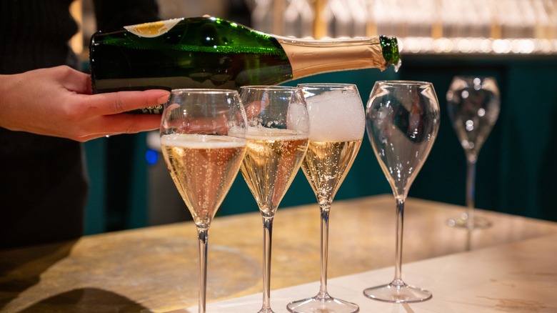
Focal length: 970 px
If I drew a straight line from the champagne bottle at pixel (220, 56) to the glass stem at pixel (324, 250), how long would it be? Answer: 26.1 cm
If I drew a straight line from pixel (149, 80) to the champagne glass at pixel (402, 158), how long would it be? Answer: 27.7 cm
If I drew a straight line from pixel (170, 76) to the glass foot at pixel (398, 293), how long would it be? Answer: 32.8 cm
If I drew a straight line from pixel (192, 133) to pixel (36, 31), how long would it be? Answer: 63.1 cm
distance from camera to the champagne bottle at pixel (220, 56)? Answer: 105.0 cm
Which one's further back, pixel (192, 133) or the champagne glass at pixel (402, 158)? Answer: the champagne glass at pixel (402, 158)
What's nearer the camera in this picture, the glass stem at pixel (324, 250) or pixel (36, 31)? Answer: the glass stem at pixel (324, 250)
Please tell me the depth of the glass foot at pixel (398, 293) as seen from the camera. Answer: 95.2 cm
